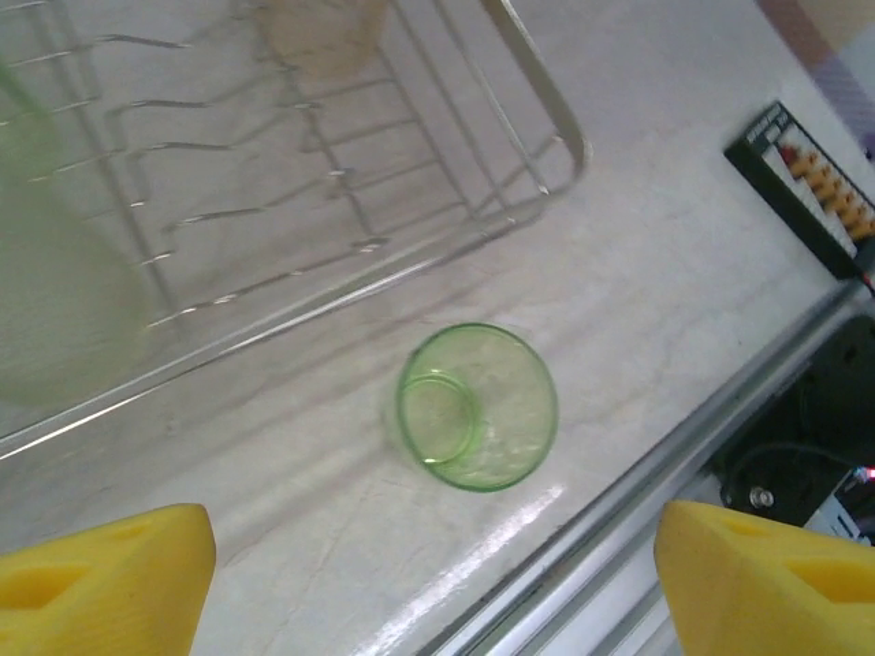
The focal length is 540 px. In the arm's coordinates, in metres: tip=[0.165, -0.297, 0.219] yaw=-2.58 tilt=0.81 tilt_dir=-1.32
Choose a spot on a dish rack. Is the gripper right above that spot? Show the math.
Dish rack: pixel (554, 131)
Where the gripper would land: (315, 511)
Offset right in the image ≈ 0.152 m
Offset up in the image ≈ 0.254 m
Image right, in the arm's axes = (cos(yaw), sin(yaw)) = (cos(-2.58), sin(-2.58)) = (-0.846, -0.533)
Image up, in the arm's axes = (-sin(yaw), cos(yaw)) = (0.533, -0.846)
Move = offset right * image right + offset up * image up = 0.152 * (-0.846, -0.533) + 0.254 * (0.533, -0.846) = (0.007, -0.296) m
Target = tip + move = (0.165, -0.297) + (0.007, -0.296) = (0.172, -0.593) m
Length of the move = sqrt(0.007^2 + (-0.296)^2) = 0.296 m
Lined up (within 0.02 m)? 0.296 >= 0.02, so no
